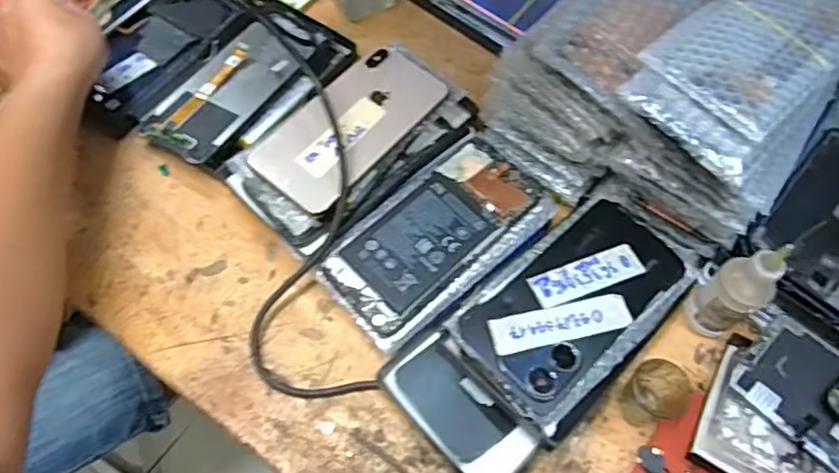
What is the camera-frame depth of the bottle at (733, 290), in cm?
41.3
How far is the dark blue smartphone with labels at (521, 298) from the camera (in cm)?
41.6
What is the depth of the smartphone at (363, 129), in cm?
47.4
